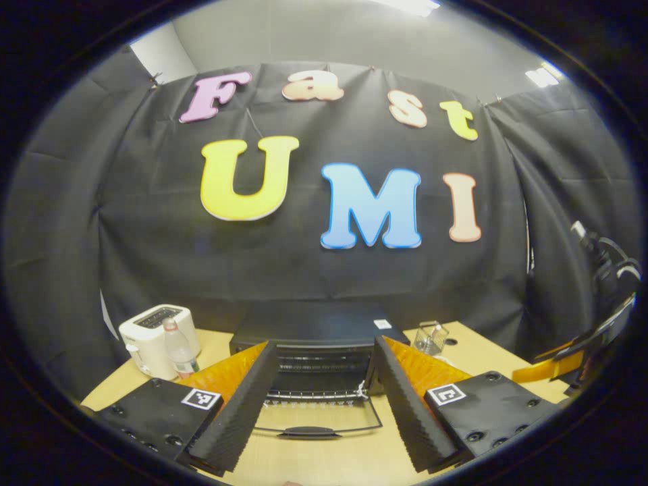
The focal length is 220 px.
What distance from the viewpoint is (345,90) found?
69.1cm

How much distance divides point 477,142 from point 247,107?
1069mm

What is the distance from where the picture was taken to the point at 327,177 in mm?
679

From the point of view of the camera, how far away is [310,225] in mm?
670

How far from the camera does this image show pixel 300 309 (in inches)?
20.29

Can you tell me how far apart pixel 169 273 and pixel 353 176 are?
0.754 metres

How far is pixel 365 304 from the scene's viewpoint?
1.856 ft

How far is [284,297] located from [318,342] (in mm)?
345

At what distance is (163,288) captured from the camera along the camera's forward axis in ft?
2.044

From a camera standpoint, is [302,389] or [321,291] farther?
[321,291]

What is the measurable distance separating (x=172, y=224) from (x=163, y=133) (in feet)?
1.589

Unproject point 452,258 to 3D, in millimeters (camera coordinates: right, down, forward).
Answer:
(494, 66, 722)

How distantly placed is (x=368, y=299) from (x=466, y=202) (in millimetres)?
592

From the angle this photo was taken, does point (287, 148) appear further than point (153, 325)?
Yes

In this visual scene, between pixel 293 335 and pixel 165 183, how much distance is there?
72.4 cm

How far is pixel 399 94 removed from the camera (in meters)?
0.722

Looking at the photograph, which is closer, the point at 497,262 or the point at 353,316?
the point at 353,316

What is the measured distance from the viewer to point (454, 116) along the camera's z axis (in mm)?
747

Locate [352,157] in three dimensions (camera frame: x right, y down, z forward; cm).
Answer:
(9.9, -34.1, 70.0)

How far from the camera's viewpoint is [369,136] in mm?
706

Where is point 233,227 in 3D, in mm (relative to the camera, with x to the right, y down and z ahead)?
(-284, -56, 637)
